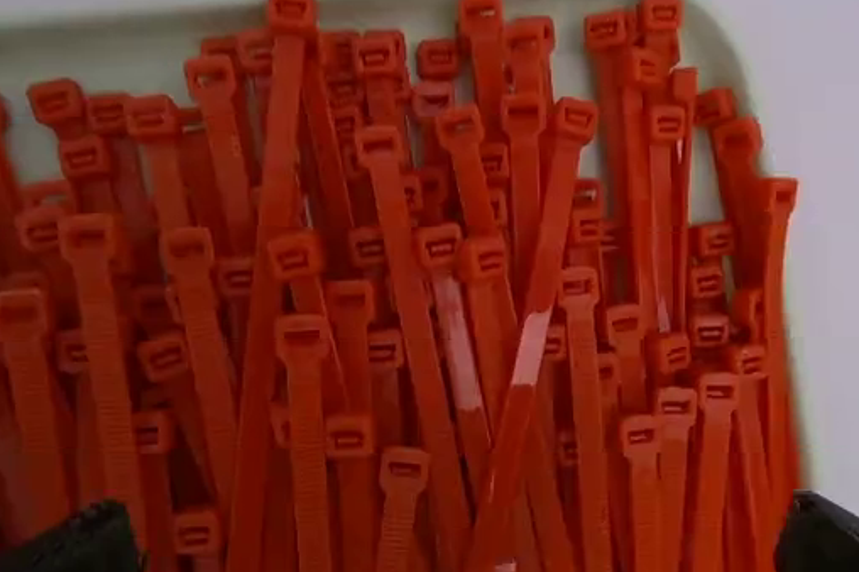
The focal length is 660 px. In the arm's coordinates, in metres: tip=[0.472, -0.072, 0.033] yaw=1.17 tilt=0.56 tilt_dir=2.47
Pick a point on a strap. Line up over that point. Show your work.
Strap: pixel (404, 464)
Where the gripper would land: (429, 484)
Offset right in the image ≈ -0.005 m
Offset up in the image ≈ 0.003 m
Image right, in the arm's axes = (cos(yaw), sin(yaw)) = (cos(1.17), sin(1.17)) = (0.390, 0.921)
Image up, in the arm's axes = (-sin(yaw), cos(yaw)) = (-0.921, 0.390)
Move = offset right * image right + offset up * image up = -0.005 * (0.390, 0.921) + 0.003 * (-0.921, 0.390) = (-0.005, -0.003) m
Goal = tip + move = (0.472, -0.072) + (-0.005, -0.003) = (0.467, -0.075) m
Length of the move = sqrt((-0.005)^2 + (-0.003)^2) = 0.006 m
Already lined up (within 0.02 m)? 0.006 < 0.02, so yes
